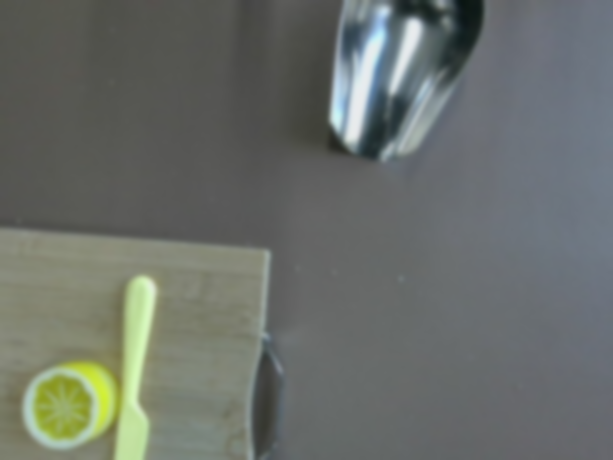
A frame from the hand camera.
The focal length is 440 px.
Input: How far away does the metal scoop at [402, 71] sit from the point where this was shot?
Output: 327mm
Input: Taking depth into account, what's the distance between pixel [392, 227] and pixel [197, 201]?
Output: 155mm
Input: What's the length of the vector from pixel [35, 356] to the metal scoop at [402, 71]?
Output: 351mm
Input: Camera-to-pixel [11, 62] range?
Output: 360mm
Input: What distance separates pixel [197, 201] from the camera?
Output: 353mm
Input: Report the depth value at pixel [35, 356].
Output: 338mm
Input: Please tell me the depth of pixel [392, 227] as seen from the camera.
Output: 347mm
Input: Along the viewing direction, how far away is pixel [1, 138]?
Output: 359mm
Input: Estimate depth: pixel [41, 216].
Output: 357mm
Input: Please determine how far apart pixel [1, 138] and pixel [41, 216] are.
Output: 72mm
